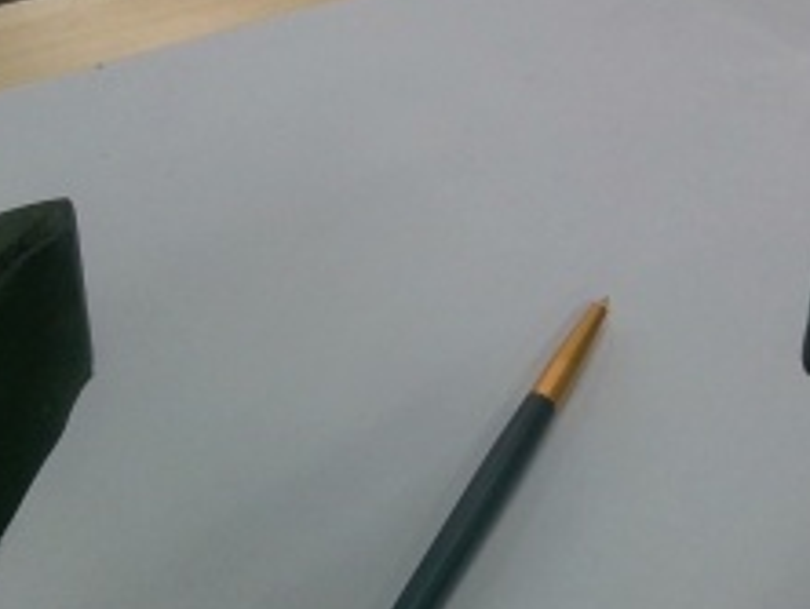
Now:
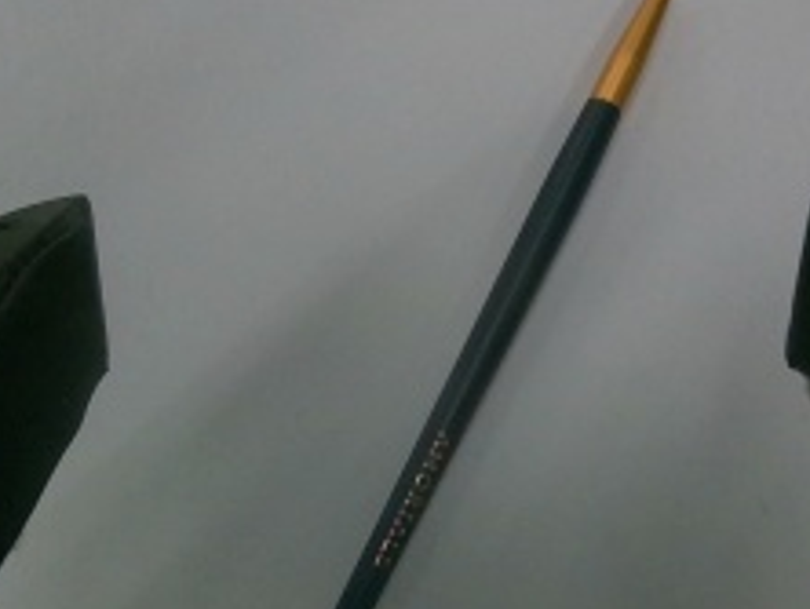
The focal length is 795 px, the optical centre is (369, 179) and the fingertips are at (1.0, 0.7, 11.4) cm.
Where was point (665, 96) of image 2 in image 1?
[598, 403]
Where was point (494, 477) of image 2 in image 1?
out of view
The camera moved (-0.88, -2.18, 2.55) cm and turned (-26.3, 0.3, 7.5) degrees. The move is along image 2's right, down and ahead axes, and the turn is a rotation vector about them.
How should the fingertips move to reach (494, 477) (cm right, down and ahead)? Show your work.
In image 1: out of view, so can't triangulate
Estimated depth ≈ 13.7 cm
Right of the camera = (x - centre x) * depth / focal length = (494 - 369) * 13.7 / 795 = 2.2 cm
Down from the camera = (y - centre y) * depth / focal length = (477 - 179) * 13.7 / 795 = 5.1 cm
Offset = (right, down, depth) - fingertips = (2.2, 5.1, 13.7) - (1.0, 0.7, 11.4) = (1.2, 4.4, 2.3) cm
Between the fingers? no
